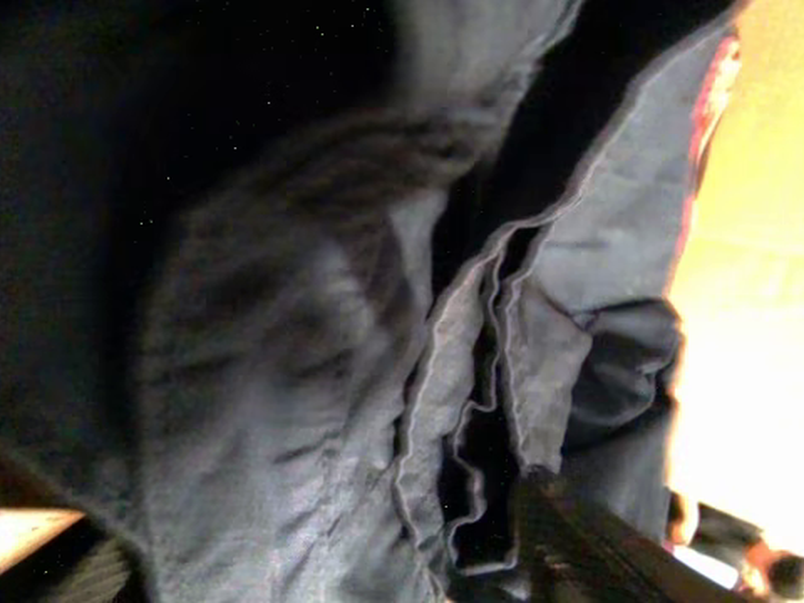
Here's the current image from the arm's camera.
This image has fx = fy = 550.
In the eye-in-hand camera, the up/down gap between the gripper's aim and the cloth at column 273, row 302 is one inch up.
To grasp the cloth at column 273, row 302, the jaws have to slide left.
